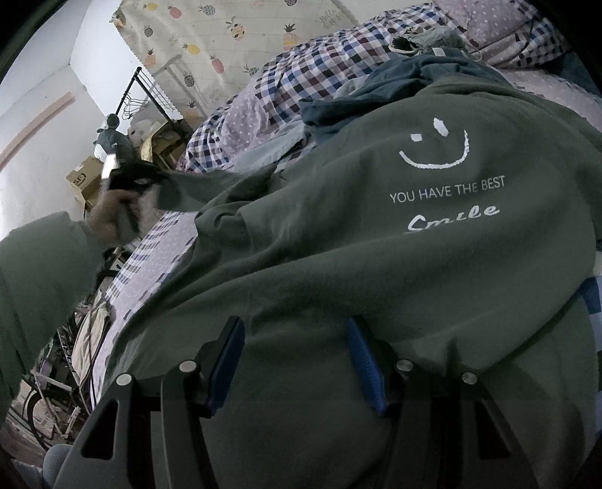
What depth does the camera see the spot at (479, 156) at? Use a full sentence.
The depth of the spot at (479, 156) is 0.09 metres.
For this image, determine the depth of the spot at (155, 259). Use a full sentence.
Seen from the camera, the spot at (155, 259) lies at a depth of 0.51 metres.
I need to know which of the spot at (242, 414) and the spot at (330, 424) is farther from the camera. Use a full sentence.
When the spot at (242, 414) and the spot at (330, 424) are compared by camera distance, the farther is the spot at (242, 414).
I need to know: is the spot at (233, 435) over 0.17 metres from the camera? Reply YES or NO.
NO
depth of the spot at (353, 440)
Use a full sentence.
Looking through the camera, the spot at (353, 440) is about 0.08 metres away.
Depth of the spot at (447, 300) from the viewer? Use a full sentence.
Looking through the camera, the spot at (447, 300) is about 0.10 metres away.
Q: distance between the spot at (447, 300) and the spot at (242, 414)? Use a full sentence.
The Euclidean distance from the spot at (447, 300) to the spot at (242, 414) measures 0.13 metres.
Kindly provide the distance between the spot at (479, 156) and the spot at (233, 435). Use a full sentence.
As the crow flies, the spot at (479, 156) to the spot at (233, 435) is 0.22 metres.
